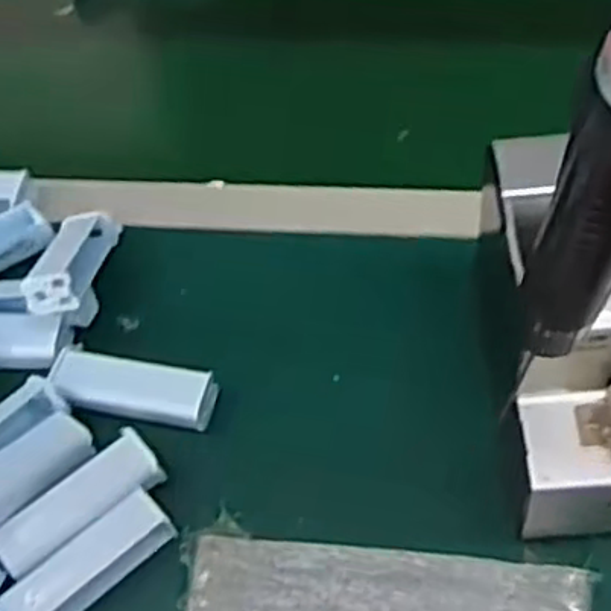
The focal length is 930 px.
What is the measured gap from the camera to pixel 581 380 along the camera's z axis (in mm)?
493

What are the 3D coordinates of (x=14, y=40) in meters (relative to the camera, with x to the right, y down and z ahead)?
(-0.609, -0.556, 2.020)

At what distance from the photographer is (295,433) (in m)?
0.595

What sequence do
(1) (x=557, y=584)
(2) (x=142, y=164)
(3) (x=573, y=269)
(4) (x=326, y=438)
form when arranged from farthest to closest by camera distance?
1. (2) (x=142, y=164)
2. (4) (x=326, y=438)
3. (1) (x=557, y=584)
4. (3) (x=573, y=269)

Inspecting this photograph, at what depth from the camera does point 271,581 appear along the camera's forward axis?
0.538 m

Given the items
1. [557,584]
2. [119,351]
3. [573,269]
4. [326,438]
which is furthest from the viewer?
[119,351]

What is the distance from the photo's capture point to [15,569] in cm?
54.3

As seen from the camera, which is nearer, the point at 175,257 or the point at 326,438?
the point at 326,438

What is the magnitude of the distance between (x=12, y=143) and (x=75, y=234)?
160.9cm

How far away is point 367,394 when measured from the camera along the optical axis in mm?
594

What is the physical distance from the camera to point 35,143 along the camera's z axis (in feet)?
7.176

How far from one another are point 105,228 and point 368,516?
286 mm

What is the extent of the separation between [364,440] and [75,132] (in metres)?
1.800

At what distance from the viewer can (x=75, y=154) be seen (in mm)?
2248

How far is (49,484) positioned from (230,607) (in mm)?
133

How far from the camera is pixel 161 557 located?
0.562m

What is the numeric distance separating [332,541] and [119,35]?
181.0 centimetres

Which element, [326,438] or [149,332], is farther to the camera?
[149,332]

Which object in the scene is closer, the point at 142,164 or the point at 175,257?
the point at 175,257

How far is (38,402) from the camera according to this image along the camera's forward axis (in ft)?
1.959

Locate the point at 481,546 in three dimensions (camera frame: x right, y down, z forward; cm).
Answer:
(10.3, 14.1, 53.6)

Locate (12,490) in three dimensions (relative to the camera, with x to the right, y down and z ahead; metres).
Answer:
(-0.173, 0.110, 0.563)

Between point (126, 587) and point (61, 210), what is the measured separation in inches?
11.86
